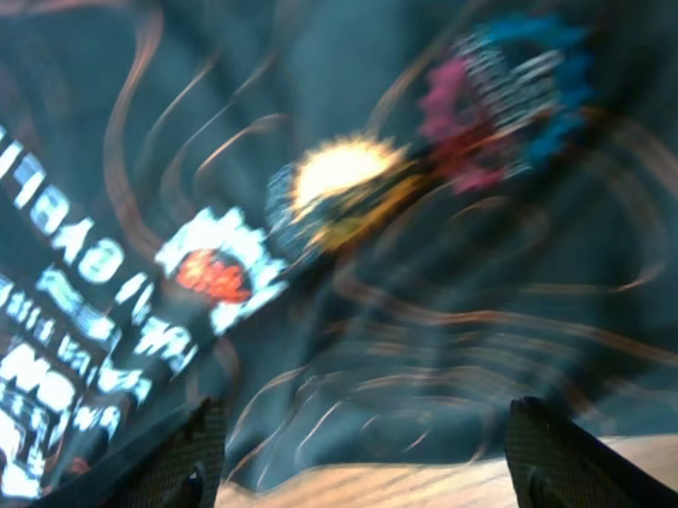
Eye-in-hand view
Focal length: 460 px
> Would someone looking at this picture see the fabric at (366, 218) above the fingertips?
Yes.
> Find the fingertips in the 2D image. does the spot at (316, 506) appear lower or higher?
In the 2D image, the spot at (316, 506) appears lower than the fingertips.
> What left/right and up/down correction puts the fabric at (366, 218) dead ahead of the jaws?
Needs 0.0 cm to the right and 2.4 cm up to point at the fabric at (366, 218).
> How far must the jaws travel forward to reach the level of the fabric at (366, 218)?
5.6 cm in the pointing direction.
